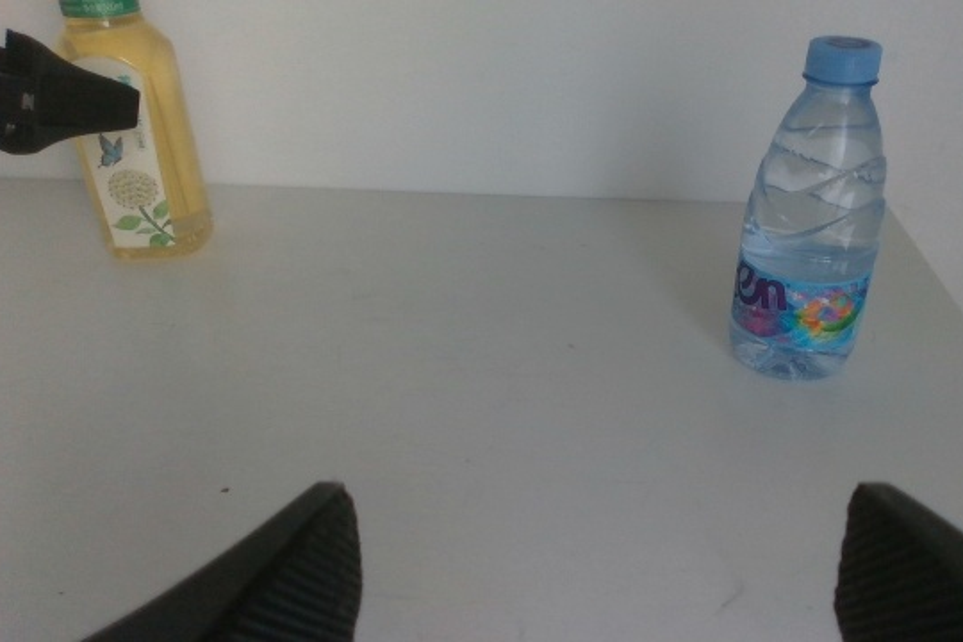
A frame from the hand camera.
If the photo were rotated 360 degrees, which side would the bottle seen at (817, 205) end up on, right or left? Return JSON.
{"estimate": "right"}
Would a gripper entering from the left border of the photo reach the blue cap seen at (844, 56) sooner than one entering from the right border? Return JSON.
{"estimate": "no"}
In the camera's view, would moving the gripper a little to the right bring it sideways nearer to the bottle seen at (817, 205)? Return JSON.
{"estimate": "yes"}
